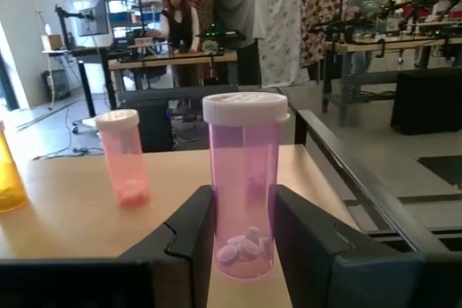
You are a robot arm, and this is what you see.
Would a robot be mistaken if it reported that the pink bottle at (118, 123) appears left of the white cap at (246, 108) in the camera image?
no
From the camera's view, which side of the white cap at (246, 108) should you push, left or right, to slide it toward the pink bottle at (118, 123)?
right
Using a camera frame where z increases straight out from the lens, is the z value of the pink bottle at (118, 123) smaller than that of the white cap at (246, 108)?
no
